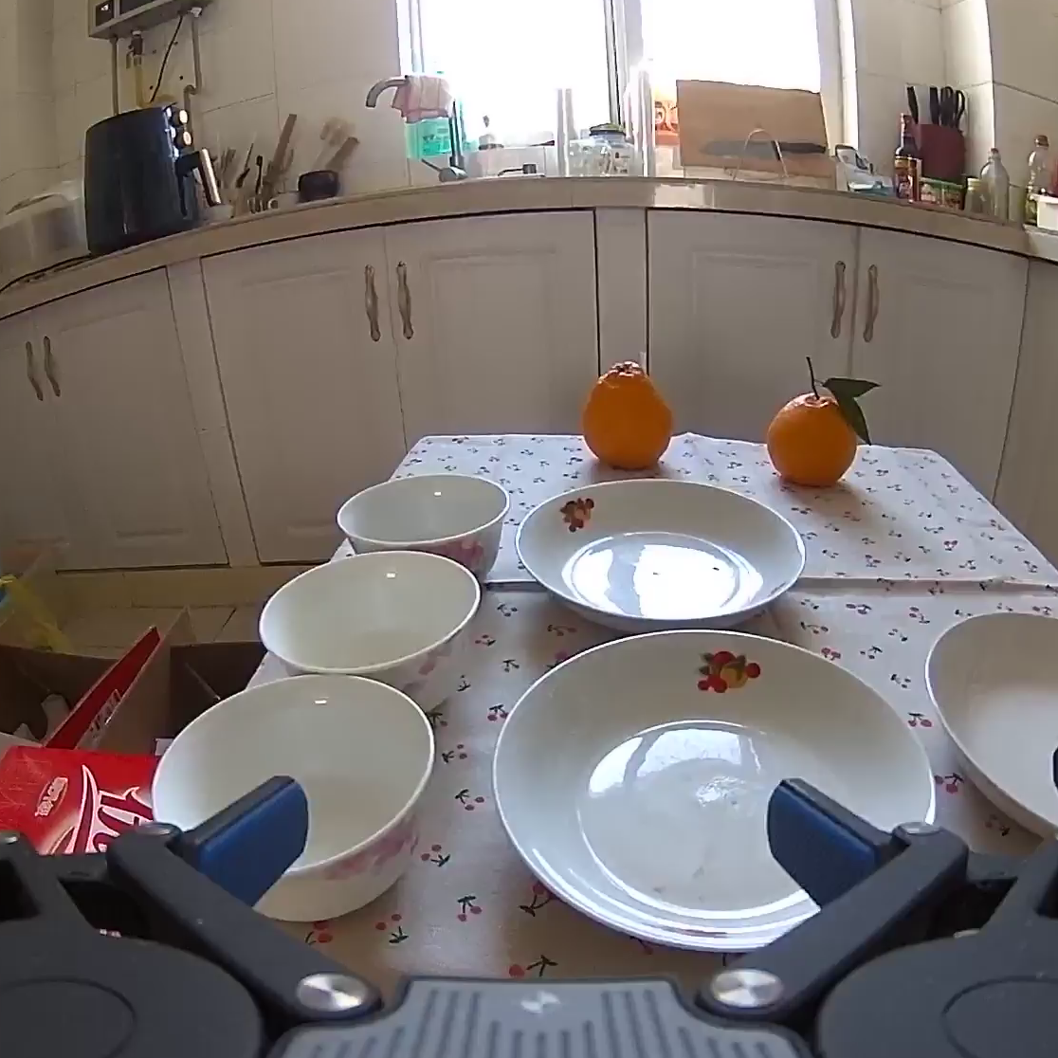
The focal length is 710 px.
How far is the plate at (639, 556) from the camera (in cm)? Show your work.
Actual span ≈ 17.9 cm
Edge pixels: (521, 560), (803, 547)
Span in the image = √((803 − 521)² + (560 − 547)²) = 282 px
Distance from the camera = focal length × actual span / span in the image = 710 × 17.9 / 282 = 45.1 cm
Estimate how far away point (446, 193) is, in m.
1.018
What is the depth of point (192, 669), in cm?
83.9
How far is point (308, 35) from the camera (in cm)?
122.0
